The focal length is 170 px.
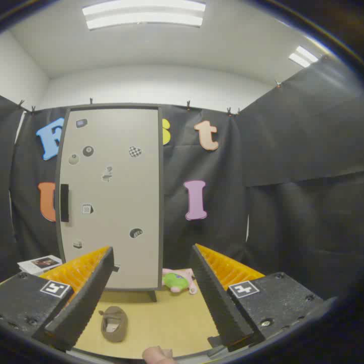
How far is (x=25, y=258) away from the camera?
30.54 inches

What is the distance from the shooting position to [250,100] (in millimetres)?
1796

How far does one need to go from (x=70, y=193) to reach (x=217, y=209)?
1082 millimetres

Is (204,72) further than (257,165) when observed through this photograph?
Yes

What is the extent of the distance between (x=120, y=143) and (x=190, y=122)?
986mm

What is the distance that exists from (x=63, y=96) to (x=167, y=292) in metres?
2.343

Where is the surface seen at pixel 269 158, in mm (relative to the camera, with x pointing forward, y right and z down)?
(904, 539, -168)

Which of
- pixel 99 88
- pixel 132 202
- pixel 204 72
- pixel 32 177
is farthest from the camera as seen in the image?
pixel 204 72

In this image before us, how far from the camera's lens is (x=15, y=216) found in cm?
80.2

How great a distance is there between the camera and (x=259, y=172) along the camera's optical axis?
3.254 feet

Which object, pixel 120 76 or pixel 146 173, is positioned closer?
pixel 146 173

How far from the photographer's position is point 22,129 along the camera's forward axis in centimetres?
88.4

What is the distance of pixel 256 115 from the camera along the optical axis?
3.088 ft

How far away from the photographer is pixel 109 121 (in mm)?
536

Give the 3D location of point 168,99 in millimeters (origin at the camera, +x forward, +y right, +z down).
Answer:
(1559, -93, -1008)

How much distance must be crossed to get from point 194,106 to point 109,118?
4.249ft

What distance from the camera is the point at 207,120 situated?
139.8cm
